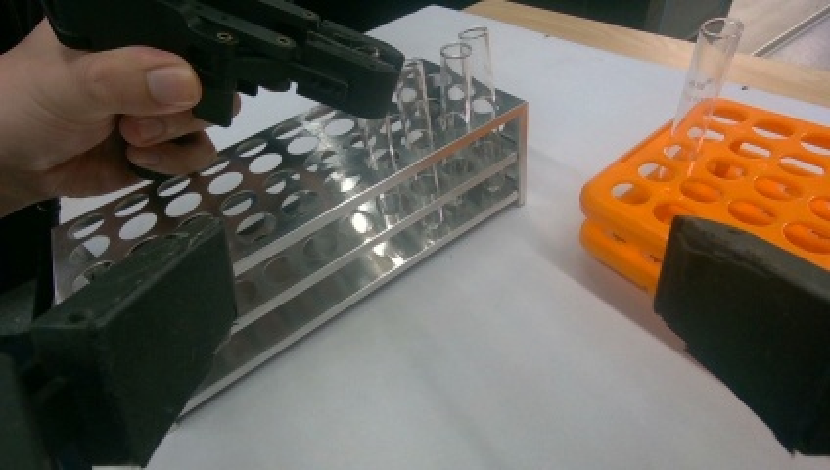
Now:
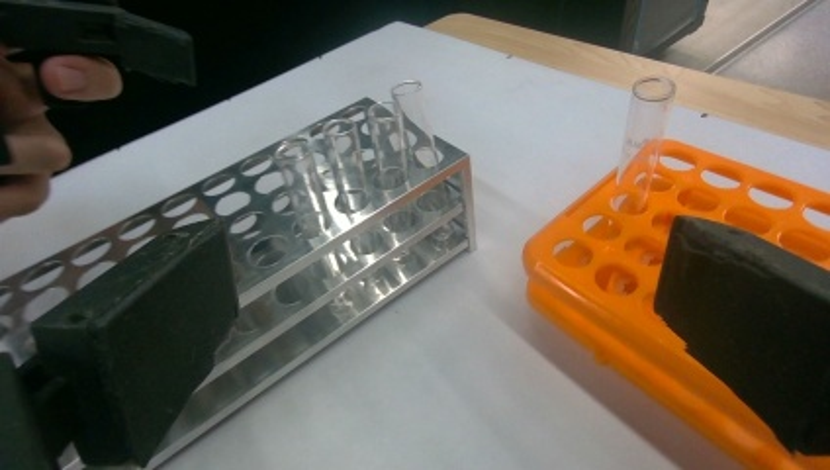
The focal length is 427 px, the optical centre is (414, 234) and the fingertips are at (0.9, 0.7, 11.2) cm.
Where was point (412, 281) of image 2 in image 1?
[463, 228]
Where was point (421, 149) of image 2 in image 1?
[479, 99]
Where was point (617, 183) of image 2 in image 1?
[671, 134]
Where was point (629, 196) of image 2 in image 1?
[683, 146]
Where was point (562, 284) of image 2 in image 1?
[621, 220]
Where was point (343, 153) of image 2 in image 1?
[408, 102]
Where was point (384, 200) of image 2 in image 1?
[444, 141]
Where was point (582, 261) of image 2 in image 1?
[639, 200]
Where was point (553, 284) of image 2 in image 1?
[611, 221]
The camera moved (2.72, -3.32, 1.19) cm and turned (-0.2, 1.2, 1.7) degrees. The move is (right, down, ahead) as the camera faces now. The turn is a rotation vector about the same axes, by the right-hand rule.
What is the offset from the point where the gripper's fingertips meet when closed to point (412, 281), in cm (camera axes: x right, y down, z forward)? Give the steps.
Match in image 1: (463, 228)
Lens distortion: small
Corrected for the turn = (463, 228) rotated by (0.2, -1.2, -1.7) degrees = (454, 225)
Disparity in y = 225 - 281 = -56 px
Pixels from centre = 225 - 234 = -9 px
Depth = (focal length × move down - pixels from centre × move ahead) / disparity = (427 × (-3.32) - (-9) × 1.19) / (-56) = (-1417.64 - (-10.71)) / (-56) = -1406.93 / (-56) = 25.1 cm
Right of the camera = (x - centre x) × depth / focal length = (412 - 414) × 25.1 / 427 = -0.1 cm
Down from the camera = (y - centre y) × depth / focal length = (281 - 234) × 25.1 / 427 = 2.8 cm
From the fingertips = (right, down, depth) - fingertips = (-0.1, 2.8, 25.1) - (0.9, 0.7, 11.2) = (-1.0, 2.1, 13.9) cm
Between the fingers? no
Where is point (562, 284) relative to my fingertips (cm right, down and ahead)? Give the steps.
Match in image 1: (621, 220)
Lens distortion: small
Corrected for the turn = (621, 220) rotated by (0.2, -1.2, -1.7) degrees = (610, 213)
Disparity in y = 213 - 284 = -71 px
Pixels from centre = 213 - 234 = -21 px
Depth = (focal length × move down - pixels from centre × move ahead) / disparity = (427 × (-3.32) - (-21) × 1.19) / (-71) = (-1417.64 - (-24.99)) / (-71) = -1392.65 / (-71) = 19.6 cm
Right of the camera = (x - centre x) × depth / focal length = (562 - 414) × 19.6 / 427 = 6.8 cm
Down from the camera = (y - centre y) × depth / focal length = (284 - 234) × 19.6 / 427 = 2.3 cm
From the fingertips = (right, down, depth) - fingertips = (6.8, 2.3, 19.6) - (0.9, 0.7, 11.2) = (5.9, 1.6, 8.4) cm
Between the fingers? no
